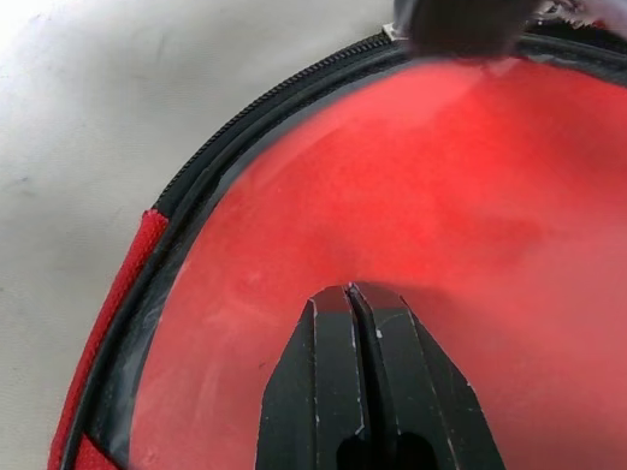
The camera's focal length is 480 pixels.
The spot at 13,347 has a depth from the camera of 122 mm.
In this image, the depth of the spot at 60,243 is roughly 133 mm.
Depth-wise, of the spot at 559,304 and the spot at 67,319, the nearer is the spot at 559,304.
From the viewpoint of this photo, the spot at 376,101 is 124 mm away.
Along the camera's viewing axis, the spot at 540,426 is 90 mm out.
